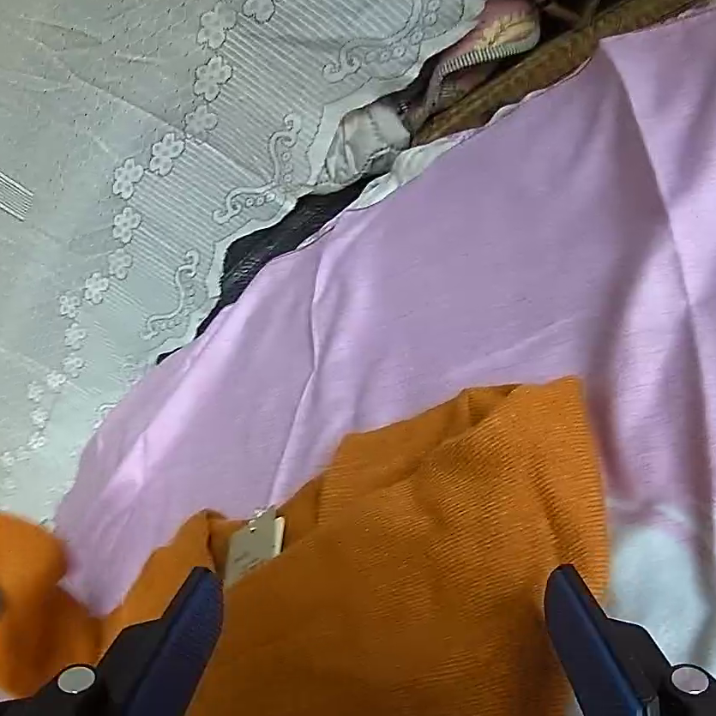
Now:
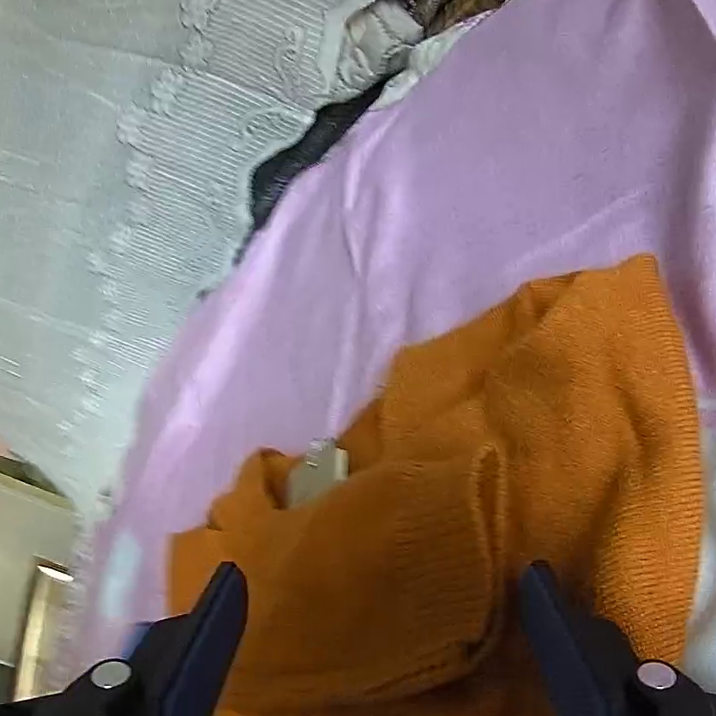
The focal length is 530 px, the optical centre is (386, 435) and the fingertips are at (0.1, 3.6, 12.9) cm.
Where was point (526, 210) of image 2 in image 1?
[472, 323]
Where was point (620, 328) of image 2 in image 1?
[546, 437]
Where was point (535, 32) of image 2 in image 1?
[508, 156]
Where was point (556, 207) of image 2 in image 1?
[500, 324]
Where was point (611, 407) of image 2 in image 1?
[531, 501]
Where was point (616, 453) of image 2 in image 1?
[531, 537]
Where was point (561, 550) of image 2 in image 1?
[476, 609]
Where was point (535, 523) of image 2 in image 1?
[455, 587]
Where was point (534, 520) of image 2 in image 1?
[455, 584]
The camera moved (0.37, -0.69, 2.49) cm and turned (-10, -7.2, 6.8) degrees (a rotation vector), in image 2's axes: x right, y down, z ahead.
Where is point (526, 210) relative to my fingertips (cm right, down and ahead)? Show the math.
In image 1: (472, 323)
Lens distortion: too large to triangulate
Depth by eye ≈ 20.0 cm
Right of the camera ≈ 5.8 cm
Down from the camera ≈ -9.3 cm
Offset = (right, down, depth) - fingertips = (5.8, -9.3, 20.0) - (0.1, 3.6, 12.9) = (5.7, -12.9, 7.1) cm
Would the fingertips close on that exact spot? no
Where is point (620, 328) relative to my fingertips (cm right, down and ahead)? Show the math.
In image 1: (546, 437)
Lens distortion: too large to triangulate
Depth by eye ≈ 12.6 cm
Right of the camera ≈ 6.1 cm
Down from the camera ≈ -2.8 cm
Offset = (right, down, depth) - fingertips = (6.1, -2.8, 12.6) - (0.1, 3.6, 12.9) = (6.0, -6.4, -0.3) cm
Would the fingertips close on that exact spot? no
